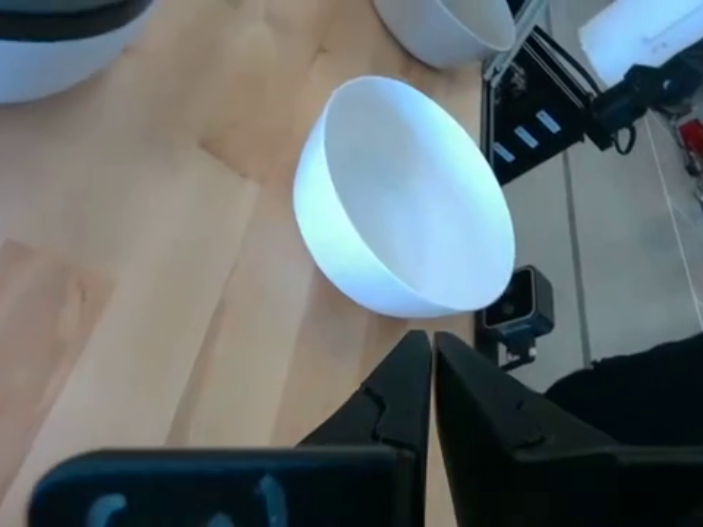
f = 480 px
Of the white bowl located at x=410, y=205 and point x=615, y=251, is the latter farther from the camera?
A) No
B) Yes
B

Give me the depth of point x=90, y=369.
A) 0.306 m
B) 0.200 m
B

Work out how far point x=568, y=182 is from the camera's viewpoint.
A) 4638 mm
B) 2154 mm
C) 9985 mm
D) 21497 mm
B

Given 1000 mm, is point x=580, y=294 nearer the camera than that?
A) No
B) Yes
A

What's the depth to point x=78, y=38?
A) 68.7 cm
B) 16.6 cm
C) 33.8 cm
B

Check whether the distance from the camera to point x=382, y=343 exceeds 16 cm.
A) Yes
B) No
A

